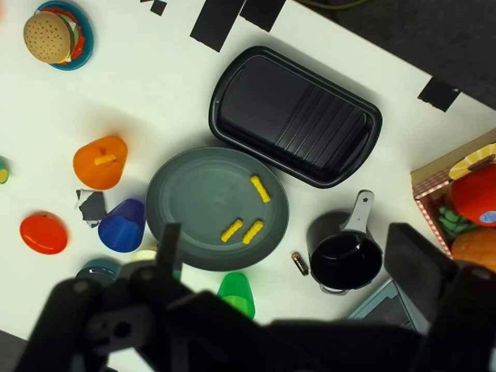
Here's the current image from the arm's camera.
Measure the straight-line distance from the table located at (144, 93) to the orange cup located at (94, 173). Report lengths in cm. 15.1 cm.
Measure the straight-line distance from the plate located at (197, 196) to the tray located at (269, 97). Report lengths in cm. 21.6 cm.
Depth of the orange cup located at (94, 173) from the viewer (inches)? 22.5 in.
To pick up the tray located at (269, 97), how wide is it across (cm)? 15.3 cm.
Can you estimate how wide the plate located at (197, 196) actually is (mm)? 248 mm.
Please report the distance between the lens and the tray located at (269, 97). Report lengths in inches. 22.8 in.
